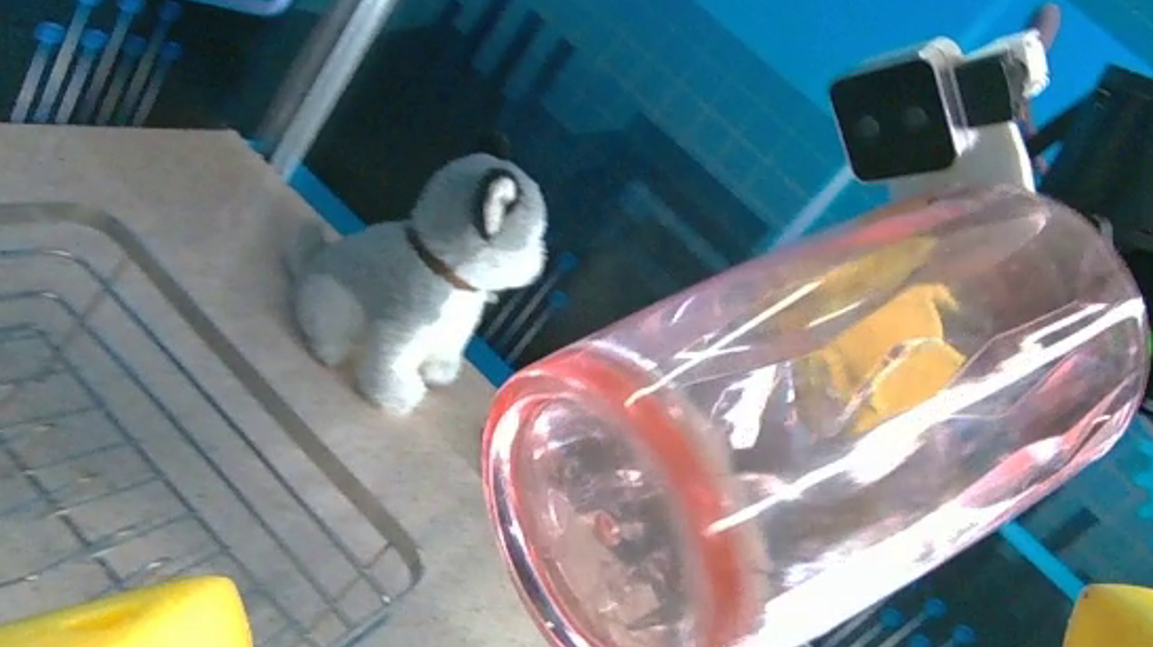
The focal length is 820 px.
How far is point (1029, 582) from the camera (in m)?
0.753
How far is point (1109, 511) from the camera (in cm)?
72.0
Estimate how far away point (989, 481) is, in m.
0.157
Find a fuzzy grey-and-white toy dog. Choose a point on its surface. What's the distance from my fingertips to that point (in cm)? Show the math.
Where the fingertips would meet: at (651, 627), depth ≈ 9.3 cm
Fuzzy grey-and-white toy dog: at (420, 296), depth ≈ 66.8 cm
Ahead = object depth - fingertip depth = 66.8 - 9.3 = 57.5 cm
Right of the fingertips ≈ -18.0 cm
Down from the fingertips ≈ -5.8 cm
Total distance = sqrt(ahead^2 + right^2 + down^2) = sqrt(57.5^2 + (-18.0)^2 + (-5.8)^2) = 60.5 cm
